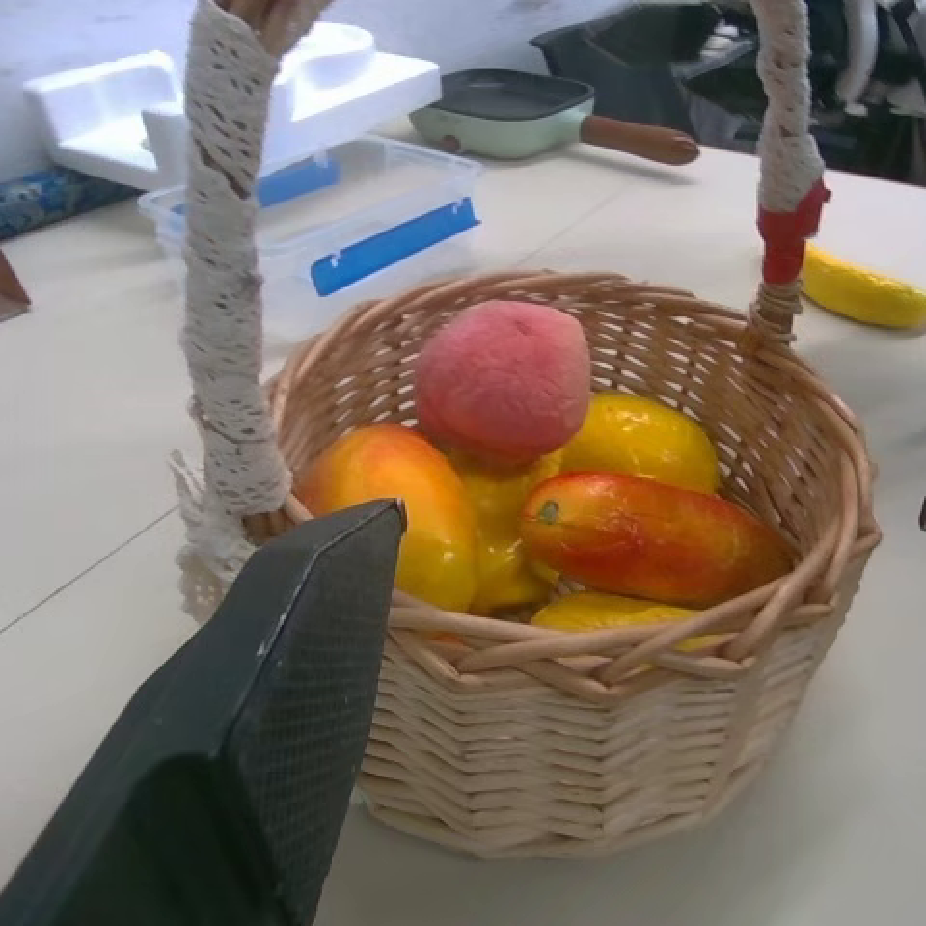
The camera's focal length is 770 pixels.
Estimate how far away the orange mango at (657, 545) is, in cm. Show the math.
True span ~ 3.8 cm
Edge pixels: (648, 598), (669, 486)
Span in pixels = sqrt((669 - 648)**2 + (598 - 486)**2) = 114 px
Depth = focal length * true span / span in pixels = 770 * 3.8 / 114 = 25.7 cm
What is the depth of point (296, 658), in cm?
6.6
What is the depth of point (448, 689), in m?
0.17
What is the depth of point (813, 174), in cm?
23.3
